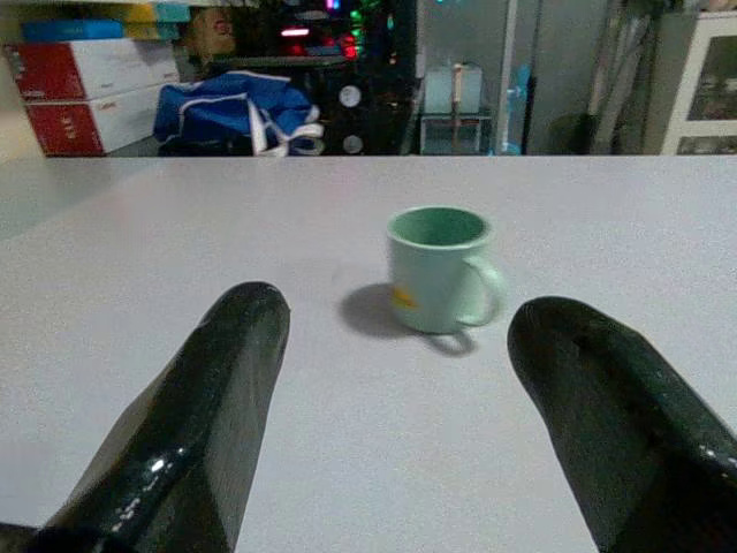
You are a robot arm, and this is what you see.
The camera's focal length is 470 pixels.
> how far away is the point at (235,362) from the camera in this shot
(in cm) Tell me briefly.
About 7.0 cm.
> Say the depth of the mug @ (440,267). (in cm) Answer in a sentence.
The camera is 33.2 cm from the mug @ (440,267).
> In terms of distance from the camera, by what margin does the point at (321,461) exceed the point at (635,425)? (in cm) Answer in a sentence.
It's 20.4 cm farther away.
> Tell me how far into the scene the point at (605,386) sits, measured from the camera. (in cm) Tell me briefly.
Looks like 7.1 cm.
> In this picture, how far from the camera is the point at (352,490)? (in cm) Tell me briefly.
About 25.1 cm from the camera.
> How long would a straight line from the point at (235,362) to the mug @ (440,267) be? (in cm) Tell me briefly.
Looks like 27.2 cm.
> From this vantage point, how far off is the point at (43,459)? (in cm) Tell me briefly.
Around 28.1 cm.
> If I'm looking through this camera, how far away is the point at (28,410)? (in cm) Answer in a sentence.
It's 31.5 cm away.
